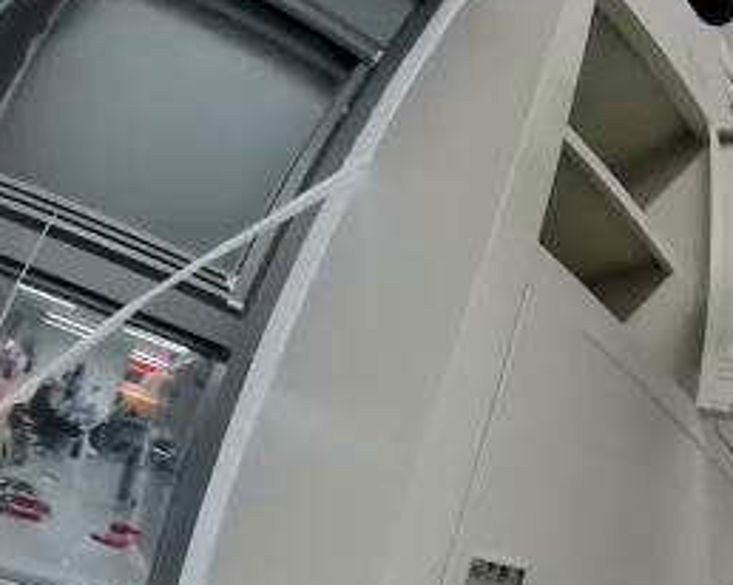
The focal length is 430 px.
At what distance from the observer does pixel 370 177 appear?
645mm

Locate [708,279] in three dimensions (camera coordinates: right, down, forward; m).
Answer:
(0.375, -0.044, 0.412)

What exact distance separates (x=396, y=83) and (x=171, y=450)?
1027 millimetres

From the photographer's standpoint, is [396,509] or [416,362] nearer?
[396,509]

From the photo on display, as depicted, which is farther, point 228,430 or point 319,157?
point 319,157

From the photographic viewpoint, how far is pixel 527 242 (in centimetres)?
24.4

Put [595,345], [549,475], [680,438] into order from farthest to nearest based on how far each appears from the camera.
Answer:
[680,438], [595,345], [549,475]

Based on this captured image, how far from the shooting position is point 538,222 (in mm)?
254

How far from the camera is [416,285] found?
0.937ft

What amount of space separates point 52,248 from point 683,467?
1.016m

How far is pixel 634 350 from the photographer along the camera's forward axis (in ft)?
0.905

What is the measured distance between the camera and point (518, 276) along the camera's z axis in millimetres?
234

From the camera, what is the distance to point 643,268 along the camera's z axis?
0.495 meters

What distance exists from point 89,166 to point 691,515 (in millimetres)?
1244

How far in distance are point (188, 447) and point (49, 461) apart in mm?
288

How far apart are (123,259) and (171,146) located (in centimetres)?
36.3

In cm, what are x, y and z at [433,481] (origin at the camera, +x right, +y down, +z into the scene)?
(2.9, 8.2, 17.5)

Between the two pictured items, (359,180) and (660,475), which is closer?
(660,475)

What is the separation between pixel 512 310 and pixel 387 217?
24.0cm

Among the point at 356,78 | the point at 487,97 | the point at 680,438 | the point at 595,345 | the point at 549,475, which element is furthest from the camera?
the point at 356,78

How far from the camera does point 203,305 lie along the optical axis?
2.816ft

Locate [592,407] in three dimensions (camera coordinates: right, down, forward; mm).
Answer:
(140, 64, 237)

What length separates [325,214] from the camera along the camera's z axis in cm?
98.2
